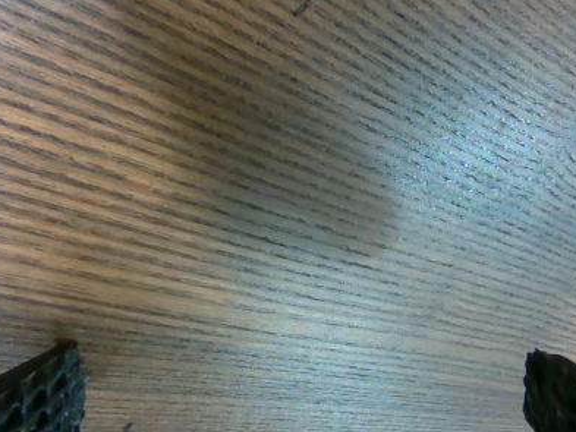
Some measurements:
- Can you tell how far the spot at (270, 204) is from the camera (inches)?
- about 3.7 inches
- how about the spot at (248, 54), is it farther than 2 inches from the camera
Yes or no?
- yes
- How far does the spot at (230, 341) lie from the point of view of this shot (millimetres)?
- about 111 millimetres
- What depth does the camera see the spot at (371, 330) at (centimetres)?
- about 12.3 centimetres
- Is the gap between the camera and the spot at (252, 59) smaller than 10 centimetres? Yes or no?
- yes
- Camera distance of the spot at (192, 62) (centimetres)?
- about 7.5 centimetres
